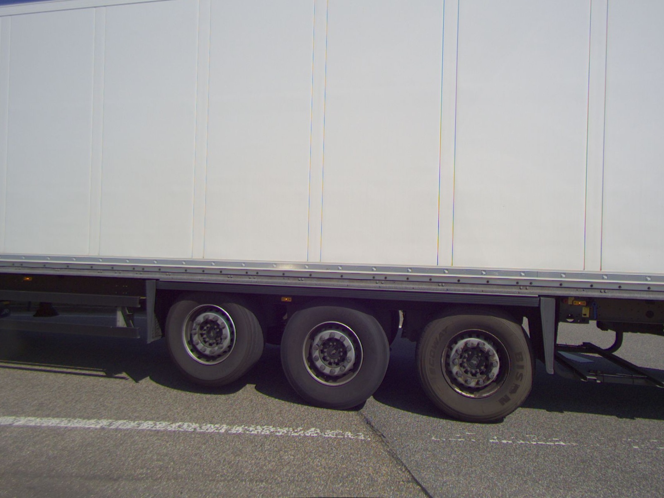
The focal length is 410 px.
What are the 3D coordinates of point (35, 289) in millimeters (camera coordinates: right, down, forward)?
(-3740, 490, 5253)

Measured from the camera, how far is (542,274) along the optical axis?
11.2ft

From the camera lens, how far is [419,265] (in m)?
3.99

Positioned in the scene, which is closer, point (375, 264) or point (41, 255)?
point (375, 264)

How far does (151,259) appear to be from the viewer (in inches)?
169

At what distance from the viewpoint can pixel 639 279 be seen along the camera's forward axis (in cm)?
333

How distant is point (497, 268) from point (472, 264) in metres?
0.39

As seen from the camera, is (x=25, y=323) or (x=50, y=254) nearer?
(x=50, y=254)

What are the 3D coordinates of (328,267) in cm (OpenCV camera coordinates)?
(-3, 17, 386)

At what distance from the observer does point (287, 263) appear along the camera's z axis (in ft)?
12.8

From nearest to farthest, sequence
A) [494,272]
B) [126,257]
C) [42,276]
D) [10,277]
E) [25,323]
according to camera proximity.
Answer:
[494,272] < [126,257] < [42,276] < [10,277] < [25,323]

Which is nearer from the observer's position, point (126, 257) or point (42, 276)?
point (126, 257)

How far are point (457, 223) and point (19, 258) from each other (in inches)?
188

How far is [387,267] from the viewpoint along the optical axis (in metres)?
3.69

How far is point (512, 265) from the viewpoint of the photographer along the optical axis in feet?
12.6

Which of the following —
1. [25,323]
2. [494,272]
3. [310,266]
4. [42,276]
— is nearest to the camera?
[494,272]

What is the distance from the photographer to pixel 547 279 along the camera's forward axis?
3.72 m

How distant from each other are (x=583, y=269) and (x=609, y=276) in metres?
0.37

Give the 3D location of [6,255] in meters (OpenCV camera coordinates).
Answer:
(-3.71, 0.08, 4.74)

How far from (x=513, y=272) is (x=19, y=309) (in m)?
7.68

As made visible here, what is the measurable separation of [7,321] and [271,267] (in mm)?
6769

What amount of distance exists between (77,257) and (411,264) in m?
3.57

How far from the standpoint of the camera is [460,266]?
3562mm
